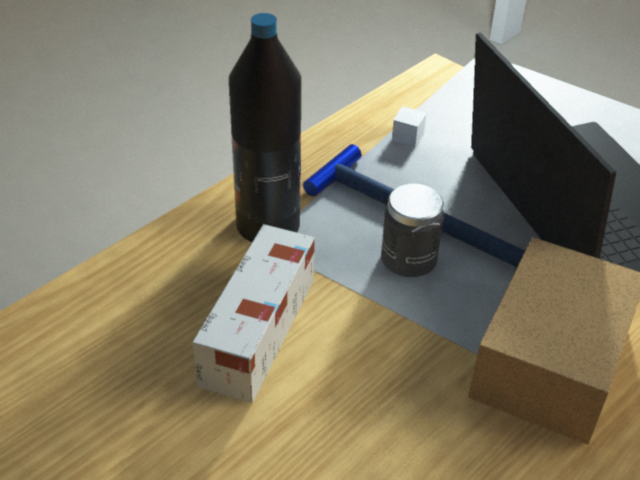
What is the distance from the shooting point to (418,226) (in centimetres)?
109.8

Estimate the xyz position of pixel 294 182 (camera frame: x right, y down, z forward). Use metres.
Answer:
(-0.033, -0.074, 1.151)

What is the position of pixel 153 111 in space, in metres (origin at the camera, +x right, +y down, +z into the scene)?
(-0.507, -0.391, 2.722)

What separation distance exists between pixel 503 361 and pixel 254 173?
15.23 inches

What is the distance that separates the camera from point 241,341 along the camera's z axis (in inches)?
38.24

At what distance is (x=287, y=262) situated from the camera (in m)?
1.064

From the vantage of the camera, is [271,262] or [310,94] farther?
[310,94]

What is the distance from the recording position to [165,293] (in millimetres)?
1130

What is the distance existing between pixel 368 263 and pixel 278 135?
21.7 cm

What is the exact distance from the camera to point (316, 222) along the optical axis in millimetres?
1236

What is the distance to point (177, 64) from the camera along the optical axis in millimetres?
2923

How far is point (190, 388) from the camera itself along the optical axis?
1020mm

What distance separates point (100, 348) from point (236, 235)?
251 mm

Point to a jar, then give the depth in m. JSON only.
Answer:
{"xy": [412, 230], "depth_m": 1.100}

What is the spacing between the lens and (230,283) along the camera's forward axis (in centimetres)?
103.6

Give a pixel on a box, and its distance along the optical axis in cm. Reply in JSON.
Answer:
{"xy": [254, 314], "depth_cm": 100.1}

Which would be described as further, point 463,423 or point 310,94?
point 310,94

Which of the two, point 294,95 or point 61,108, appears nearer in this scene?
point 294,95

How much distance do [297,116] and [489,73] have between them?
0.971ft
